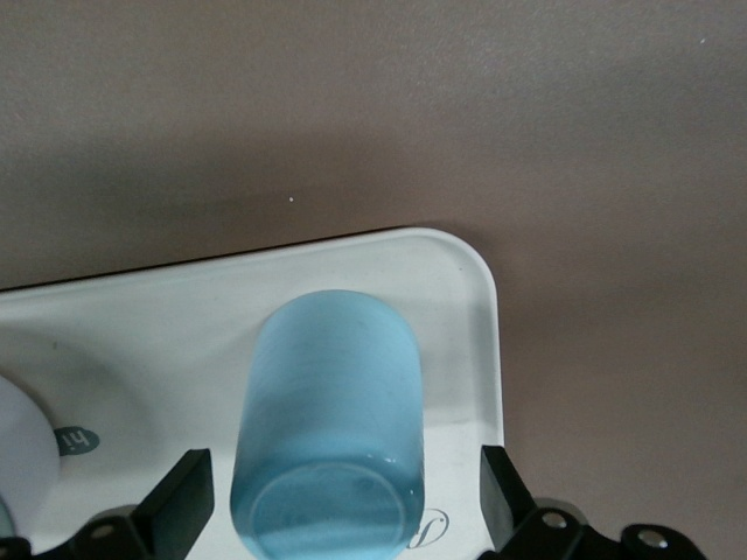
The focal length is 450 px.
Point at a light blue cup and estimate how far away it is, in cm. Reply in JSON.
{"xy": [328, 487], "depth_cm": 12.2}
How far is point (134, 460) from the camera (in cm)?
21.7
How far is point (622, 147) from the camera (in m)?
0.183
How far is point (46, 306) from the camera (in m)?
0.188
